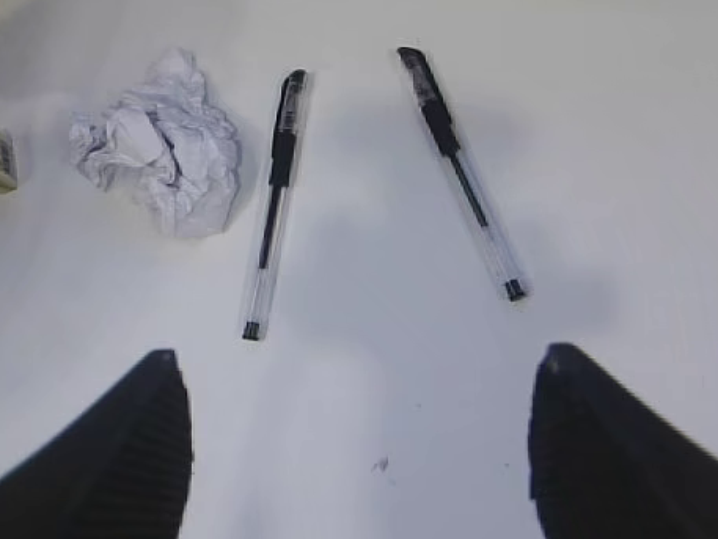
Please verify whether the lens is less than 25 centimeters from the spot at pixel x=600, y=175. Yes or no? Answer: No.
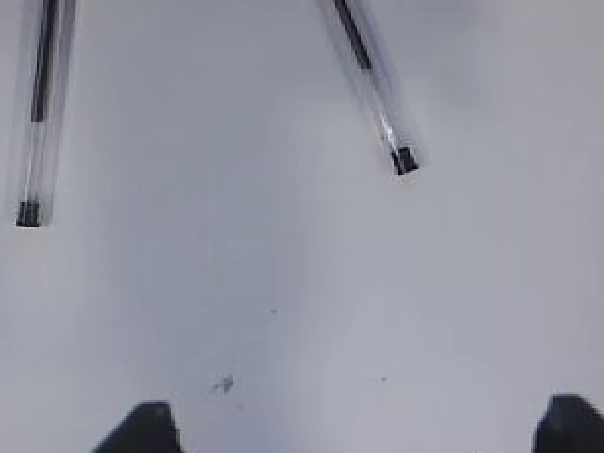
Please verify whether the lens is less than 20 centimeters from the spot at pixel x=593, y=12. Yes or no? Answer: No.
